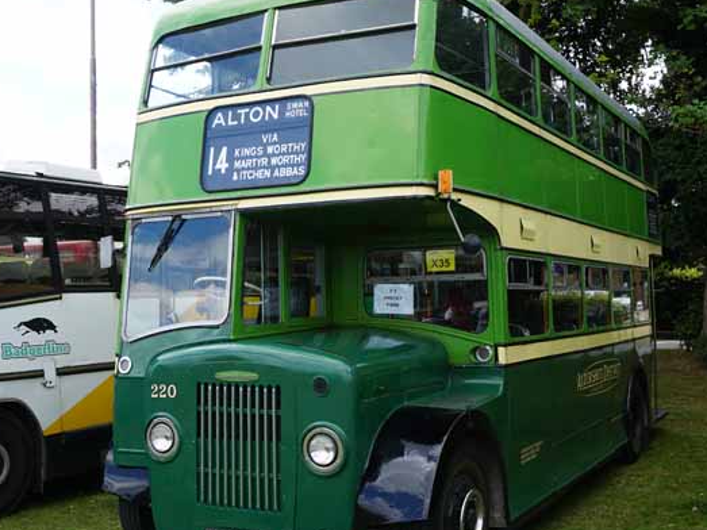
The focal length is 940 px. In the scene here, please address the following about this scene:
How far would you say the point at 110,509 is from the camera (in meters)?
8.37

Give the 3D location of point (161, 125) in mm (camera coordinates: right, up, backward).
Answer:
(-1344, 980, -6619)

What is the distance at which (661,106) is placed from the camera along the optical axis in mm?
18694

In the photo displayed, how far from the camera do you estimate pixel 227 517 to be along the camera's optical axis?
566 centimetres

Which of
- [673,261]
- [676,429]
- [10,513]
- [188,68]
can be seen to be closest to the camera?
[188,68]

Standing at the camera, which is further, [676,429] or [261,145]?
[676,429]

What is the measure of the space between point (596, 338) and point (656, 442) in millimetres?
3182

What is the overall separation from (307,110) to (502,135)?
1.59m

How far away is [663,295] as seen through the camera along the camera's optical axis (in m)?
29.1

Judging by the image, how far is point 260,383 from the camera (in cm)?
560

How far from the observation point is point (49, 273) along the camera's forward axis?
8.70 meters

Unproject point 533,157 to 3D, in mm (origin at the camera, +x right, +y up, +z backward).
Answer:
(1448, 865, -7564)

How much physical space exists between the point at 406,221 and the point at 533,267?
128 centimetres

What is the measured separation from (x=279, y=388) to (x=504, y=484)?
1.98 meters

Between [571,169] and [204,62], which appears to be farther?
[571,169]

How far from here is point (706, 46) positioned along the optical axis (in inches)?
776

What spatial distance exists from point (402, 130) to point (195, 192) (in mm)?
1484

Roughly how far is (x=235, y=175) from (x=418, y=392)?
1885 mm

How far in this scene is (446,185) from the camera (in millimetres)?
5891

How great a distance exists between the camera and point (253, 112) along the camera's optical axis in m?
6.26

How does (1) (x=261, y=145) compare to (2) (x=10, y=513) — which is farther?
(2) (x=10, y=513)

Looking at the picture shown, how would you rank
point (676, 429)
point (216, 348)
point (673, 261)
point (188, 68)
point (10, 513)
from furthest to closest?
point (673, 261) → point (676, 429) → point (10, 513) → point (188, 68) → point (216, 348)

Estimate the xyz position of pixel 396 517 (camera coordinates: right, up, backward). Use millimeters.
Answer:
(247, -1438, -5330)
